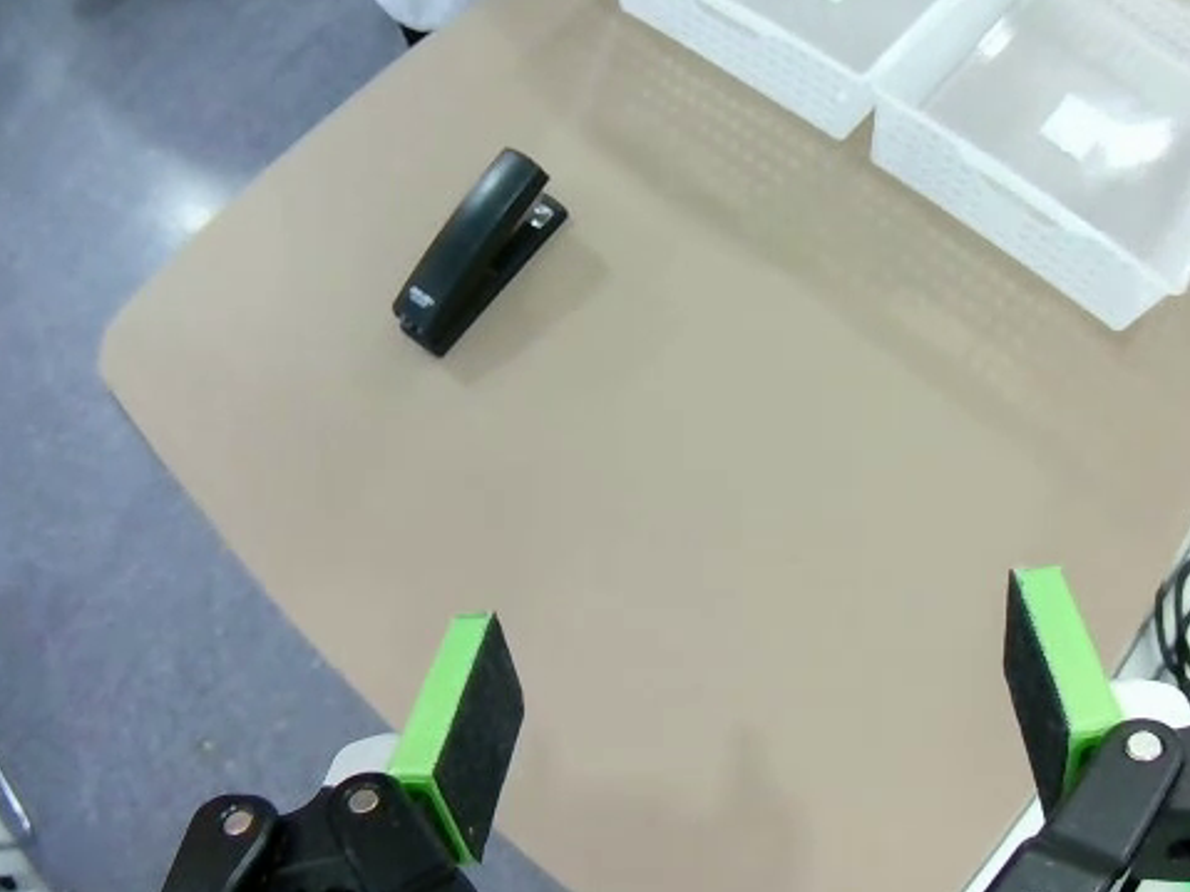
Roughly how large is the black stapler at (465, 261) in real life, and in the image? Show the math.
Physical size: about 11.6 cm
Edges: (406, 329), (544, 173)
Size in the image = sqrt((544 - 406)^2 + (329 - 173)^2) = 208 px
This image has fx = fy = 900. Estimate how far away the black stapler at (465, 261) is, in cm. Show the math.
Distance = focal length * physical size / size in the image = 900 * 11.6 / 208 = 50.2 cm
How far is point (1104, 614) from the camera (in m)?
0.443
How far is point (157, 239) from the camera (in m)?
1.631
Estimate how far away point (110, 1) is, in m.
1.955
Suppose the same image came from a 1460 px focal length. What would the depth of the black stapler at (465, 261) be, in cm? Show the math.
Distance = focal length * physical size / size in the image = 1460 * 11.6 / 208 = 81.4 cm
